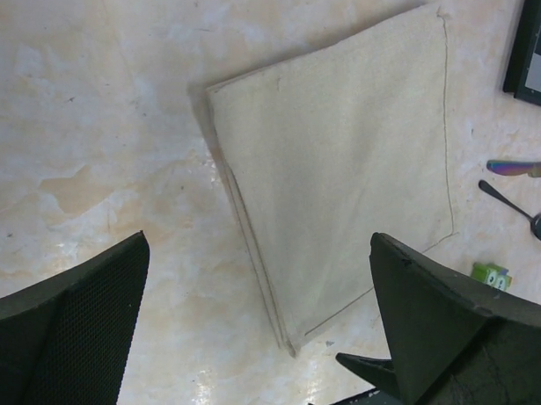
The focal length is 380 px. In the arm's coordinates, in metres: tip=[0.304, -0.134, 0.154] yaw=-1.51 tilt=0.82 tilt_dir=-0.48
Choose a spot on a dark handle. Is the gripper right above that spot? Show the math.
Dark handle: at (487, 189)
Spot straight below the gripper: (163, 188)
Error right in the picture ≈ 0.394 m
Error up in the picture ≈ -0.032 m
Picture right, in the arm's axes = (cos(yaw), sin(yaw)) = (cos(-1.51), sin(-1.51)) = (0.061, -0.998)
Picture up, in the arm's axes = (-sin(yaw), cos(yaw)) = (0.998, 0.061)
Move = error right × picture right + error up × picture up = 0.394 × (0.061, -0.998) + (-0.032) × (0.998, 0.061) = (-0.008, -0.395) m
Goal = tip + move = (0.304, -0.134) + (-0.008, -0.395) = (0.296, -0.529) m
Distance to move = √((-0.008)² + (-0.395)²) = 0.395 m
Lined up (within 0.02 m)? 0.395 ≥ 0.02, so no
